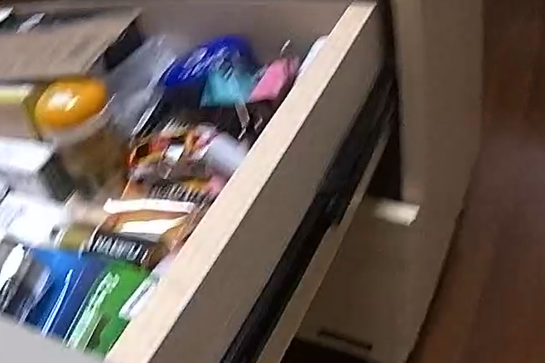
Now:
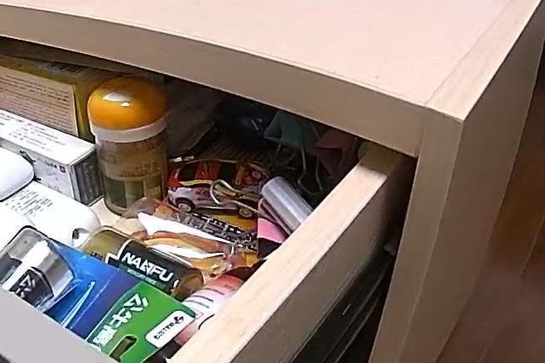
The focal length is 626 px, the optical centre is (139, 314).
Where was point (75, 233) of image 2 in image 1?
[53, 231]
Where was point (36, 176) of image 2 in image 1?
[10, 188]
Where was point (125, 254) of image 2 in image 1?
[95, 241]
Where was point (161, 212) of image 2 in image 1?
[126, 193]
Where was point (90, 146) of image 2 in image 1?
[51, 148]
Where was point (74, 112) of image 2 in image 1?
[28, 122]
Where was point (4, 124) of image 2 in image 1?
out of view
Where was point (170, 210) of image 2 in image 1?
[135, 188]
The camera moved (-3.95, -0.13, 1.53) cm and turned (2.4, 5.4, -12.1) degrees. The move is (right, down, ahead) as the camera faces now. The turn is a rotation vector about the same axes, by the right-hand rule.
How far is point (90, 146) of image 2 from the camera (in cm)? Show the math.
Same point in image 1: (51, 148)
Lens distortion: too large to triangulate
Depth by eye ~ 37.9 cm
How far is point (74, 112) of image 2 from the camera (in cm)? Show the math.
Same point in image 1: (28, 122)
Lens distortion: too large to triangulate
Depth by eye ~ 37.4 cm
